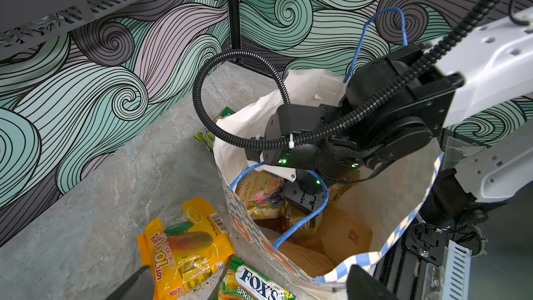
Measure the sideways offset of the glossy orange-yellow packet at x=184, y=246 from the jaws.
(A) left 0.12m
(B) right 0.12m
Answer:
(A) left 0.12m
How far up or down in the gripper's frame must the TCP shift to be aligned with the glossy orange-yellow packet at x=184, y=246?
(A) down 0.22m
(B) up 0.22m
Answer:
(A) down 0.22m
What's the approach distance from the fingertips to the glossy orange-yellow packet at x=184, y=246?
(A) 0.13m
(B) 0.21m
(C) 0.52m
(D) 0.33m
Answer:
(B) 0.21m
